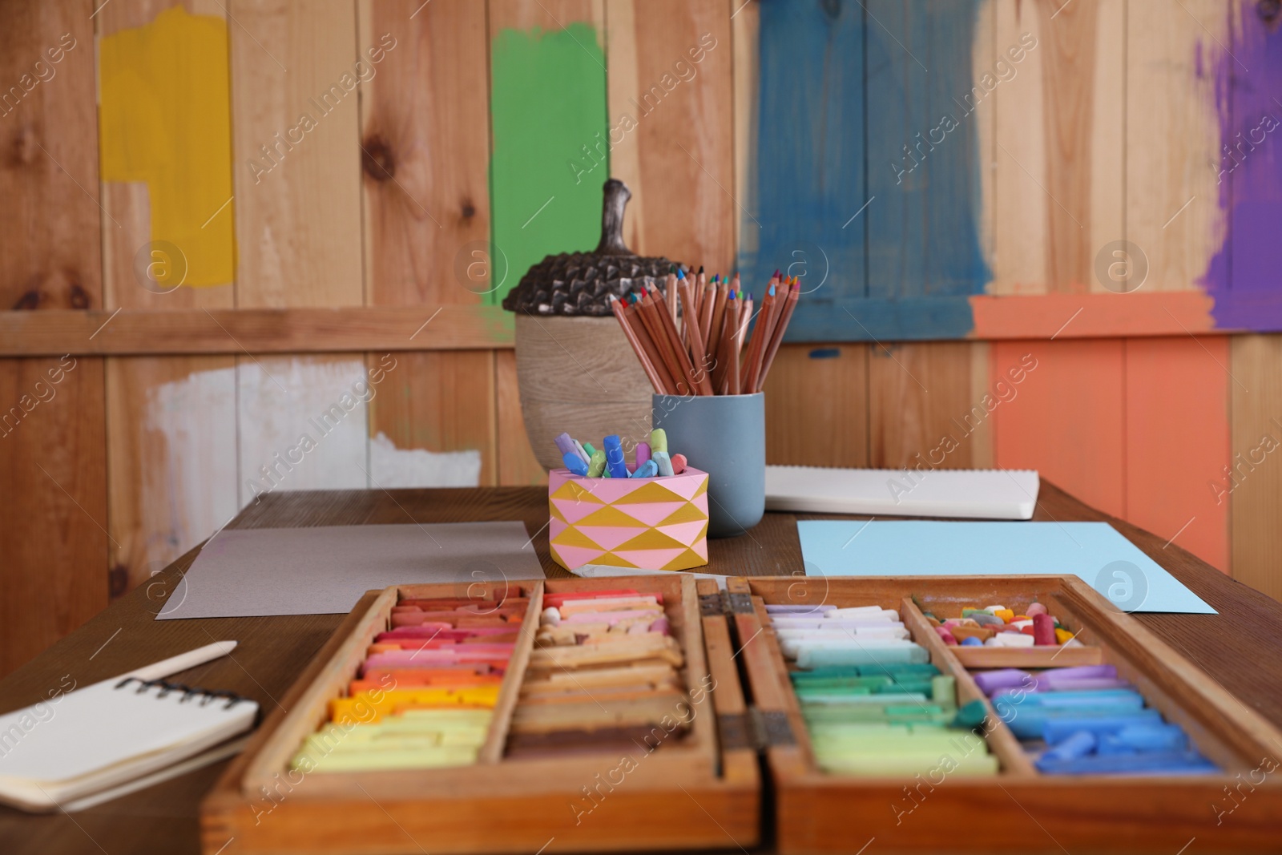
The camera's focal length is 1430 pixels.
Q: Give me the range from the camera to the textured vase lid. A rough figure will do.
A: about 1.12 meters
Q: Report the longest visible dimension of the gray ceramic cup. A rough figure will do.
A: about 0.10 meters
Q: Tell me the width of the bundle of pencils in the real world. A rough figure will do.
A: about 0.11 meters
